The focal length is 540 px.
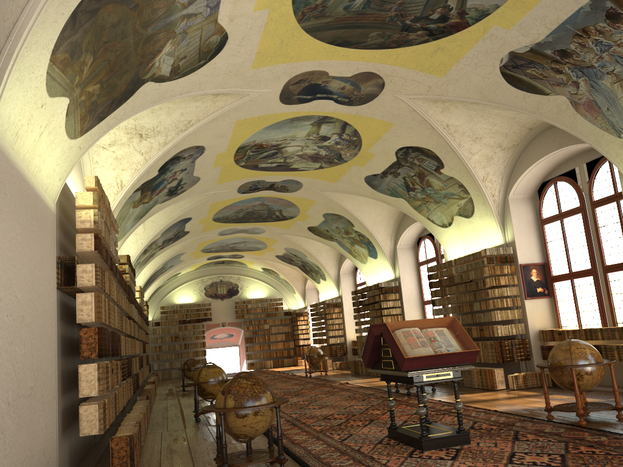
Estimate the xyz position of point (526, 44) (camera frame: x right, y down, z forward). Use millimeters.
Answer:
(4076, -3796, 10222)

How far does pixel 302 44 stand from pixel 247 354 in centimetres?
2948

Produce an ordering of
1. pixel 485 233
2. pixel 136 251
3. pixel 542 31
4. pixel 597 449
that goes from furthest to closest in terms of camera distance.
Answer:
pixel 136 251, pixel 485 233, pixel 542 31, pixel 597 449

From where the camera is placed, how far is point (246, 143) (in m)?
15.0

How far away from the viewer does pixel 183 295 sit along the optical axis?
3763cm

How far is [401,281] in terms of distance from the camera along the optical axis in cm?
2266

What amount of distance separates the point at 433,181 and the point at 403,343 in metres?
9.31

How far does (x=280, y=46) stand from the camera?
33.5 ft

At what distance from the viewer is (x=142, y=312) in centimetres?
2448

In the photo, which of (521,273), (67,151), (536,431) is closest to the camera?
(67,151)

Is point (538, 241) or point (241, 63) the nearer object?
point (241, 63)

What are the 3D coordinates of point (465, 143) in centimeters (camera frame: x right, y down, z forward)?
(411, -268, 1439)

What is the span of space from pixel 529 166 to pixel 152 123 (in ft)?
31.9

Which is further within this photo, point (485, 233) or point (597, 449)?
point (485, 233)

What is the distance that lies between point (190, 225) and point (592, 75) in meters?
16.6

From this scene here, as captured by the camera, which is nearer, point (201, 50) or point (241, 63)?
point (201, 50)

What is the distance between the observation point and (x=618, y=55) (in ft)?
31.5

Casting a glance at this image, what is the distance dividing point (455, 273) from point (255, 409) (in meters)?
10.8

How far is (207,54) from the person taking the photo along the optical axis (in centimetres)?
934

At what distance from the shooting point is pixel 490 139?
47.1 ft

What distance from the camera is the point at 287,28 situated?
9644 mm

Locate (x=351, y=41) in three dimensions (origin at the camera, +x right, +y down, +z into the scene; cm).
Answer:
(78, -399, 1060)

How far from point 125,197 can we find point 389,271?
13247 mm
